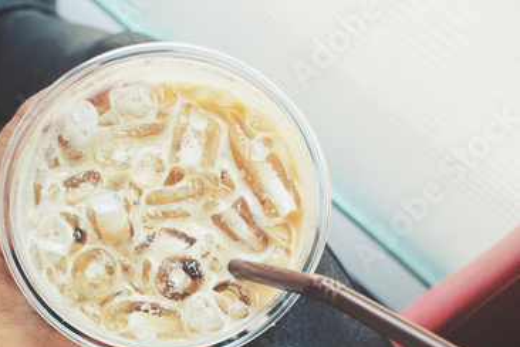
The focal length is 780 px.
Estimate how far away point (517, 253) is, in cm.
23.2
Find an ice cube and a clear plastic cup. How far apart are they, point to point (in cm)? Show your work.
Ice cube: at (262, 171), depth ≈ 22.6 cm
Clear plastic cup: at (162, 71), depth ≈ 24.3 cm
Offset in the image plane ≈ 4.3 cm
Depth offset = 24.3 - 22.6 = 1.7 cm
Distance = √(offset in the image plane² + depth offset²) = √(4.3² + 1.7²) = 4.6 cm
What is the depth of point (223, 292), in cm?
22.1
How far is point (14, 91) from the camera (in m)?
0.316
